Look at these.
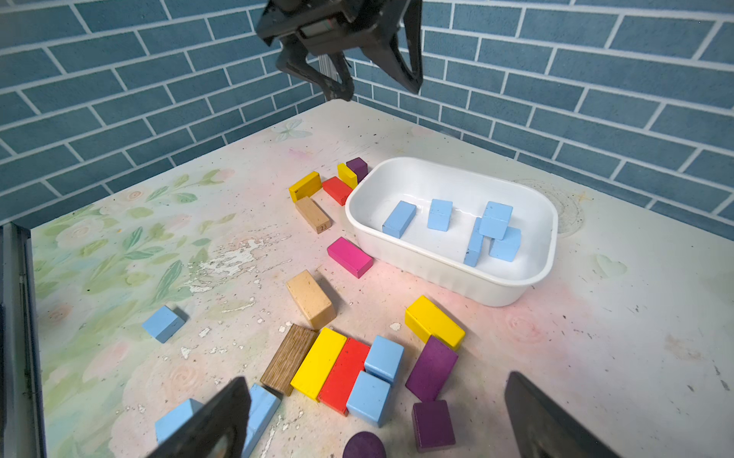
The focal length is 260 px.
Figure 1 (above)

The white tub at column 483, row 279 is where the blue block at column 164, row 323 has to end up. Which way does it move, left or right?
Right.
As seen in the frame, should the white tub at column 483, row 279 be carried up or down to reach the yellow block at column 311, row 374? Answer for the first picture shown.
Down.
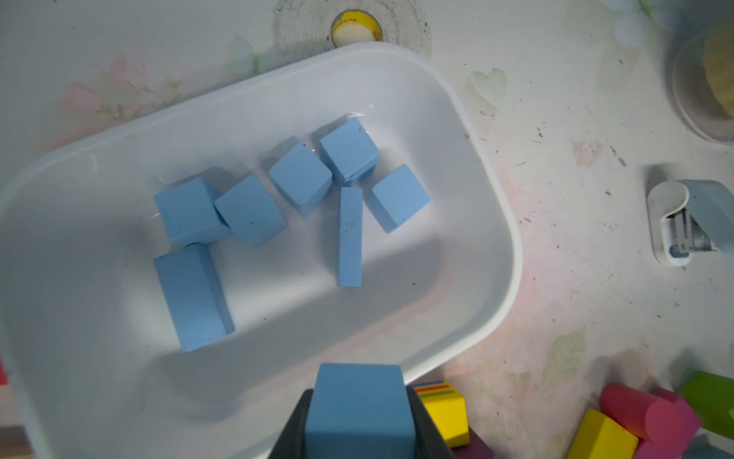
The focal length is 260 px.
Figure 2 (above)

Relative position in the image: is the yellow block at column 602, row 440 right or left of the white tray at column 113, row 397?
Right.
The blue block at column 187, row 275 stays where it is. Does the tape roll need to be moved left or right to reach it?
Left.
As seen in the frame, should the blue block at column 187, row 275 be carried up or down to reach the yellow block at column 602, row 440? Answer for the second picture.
Down.
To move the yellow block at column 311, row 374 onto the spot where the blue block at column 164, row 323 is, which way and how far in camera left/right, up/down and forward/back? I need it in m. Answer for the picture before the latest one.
Left: 0.180 m, then up: 0.033 m, then forward: 0.044 m.
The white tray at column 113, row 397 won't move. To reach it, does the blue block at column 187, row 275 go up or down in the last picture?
Down.
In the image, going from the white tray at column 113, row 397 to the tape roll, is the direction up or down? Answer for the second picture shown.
Up.
